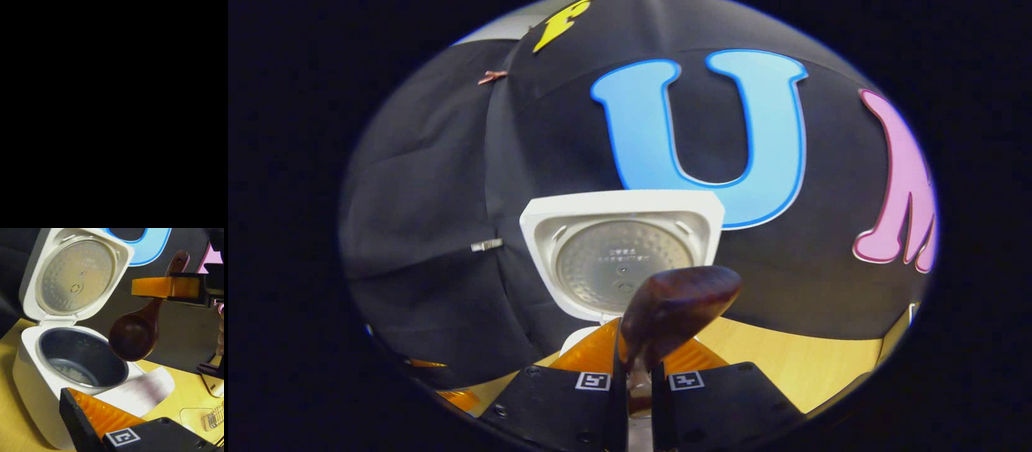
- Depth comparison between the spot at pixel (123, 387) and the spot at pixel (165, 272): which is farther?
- the spot at pixel (165, 272)
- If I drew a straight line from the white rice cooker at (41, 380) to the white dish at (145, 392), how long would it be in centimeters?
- 17.5 cm
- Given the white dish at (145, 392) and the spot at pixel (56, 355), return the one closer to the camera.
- the white dish at (145, 392)
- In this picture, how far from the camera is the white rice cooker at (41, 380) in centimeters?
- 28.9 cm
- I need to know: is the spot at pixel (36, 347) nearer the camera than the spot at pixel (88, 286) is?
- yep
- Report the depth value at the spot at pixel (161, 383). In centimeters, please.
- 35.7 cm
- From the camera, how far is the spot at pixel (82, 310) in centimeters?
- 48.6 cm
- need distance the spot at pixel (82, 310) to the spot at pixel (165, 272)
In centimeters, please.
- 29.0 cm
